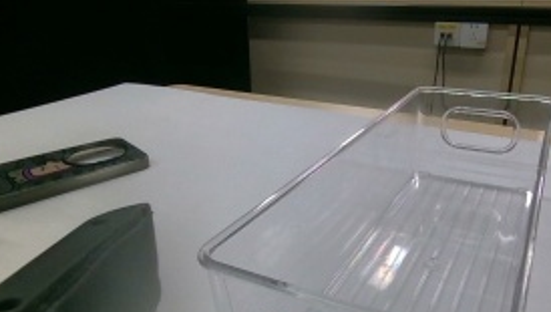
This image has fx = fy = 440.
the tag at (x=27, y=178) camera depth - 37.9 centimeters
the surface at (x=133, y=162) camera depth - 40.3 centimeters
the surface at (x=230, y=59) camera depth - 155.0 centimeters
